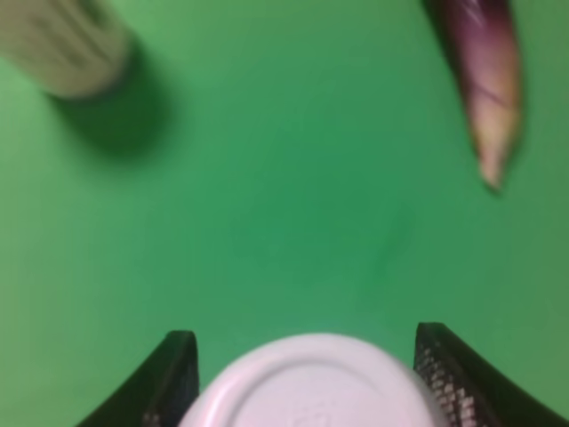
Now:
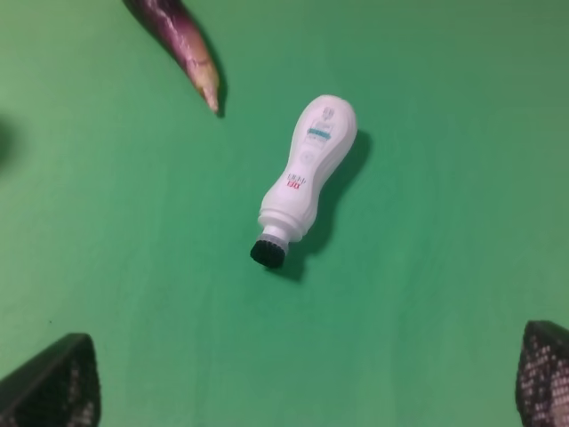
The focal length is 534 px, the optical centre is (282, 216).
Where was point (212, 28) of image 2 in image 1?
[526, 29]
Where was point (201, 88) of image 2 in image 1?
[482, 142]
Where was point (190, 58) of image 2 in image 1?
[483, 84]
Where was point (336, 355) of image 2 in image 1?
out of view
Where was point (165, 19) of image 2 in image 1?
[466, 6]
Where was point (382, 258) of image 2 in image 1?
out of view
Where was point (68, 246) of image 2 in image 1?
[199, 334]
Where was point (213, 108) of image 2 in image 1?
[489, 180]
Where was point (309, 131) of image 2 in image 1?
out of view
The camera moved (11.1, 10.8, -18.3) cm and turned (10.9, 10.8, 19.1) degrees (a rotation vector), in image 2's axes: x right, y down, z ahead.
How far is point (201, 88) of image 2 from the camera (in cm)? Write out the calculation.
Same point in image 1: (482, 142)
Lens distortion: small
Without the rotation = (482, 142) rotated by (-10.9, -10.8, -19.1) degrees = (356, 202)
Parallax in x = 356 − 201 = 155 px
Pixels from centre = 356 − 282 = 74 px
Depth = (focal length × move right − pixels from centre × move ahead) ÷ parallax = (534 × 11.1 − 74 × (-18.3)) ÷ 155 = (5927.4 − (-1354.2)) ÷ 155 = 7281.6 ÷ 155 = 47.0 cm
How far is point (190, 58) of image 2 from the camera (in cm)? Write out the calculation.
Same point in image 1: (483, 84)
Lens distortion: small
Without the rotation = (483, 84) rotated by (-10.9, -10.8, -19.1) degrees = (338, 152)
Parallax in x = 338 − 190 = 148 px
Pixels from centre = 338 − 282 = 56 px
Depth = (focal length × move right − pixels from centre × move ahead) ÷ parallax = (534 × 11.1 − 56 × (-18.3)) ÷ 148 = (5927.4 − (-1024.8)) ÷ 148 = 6952.2 ÷ 148 = 47.0 cm
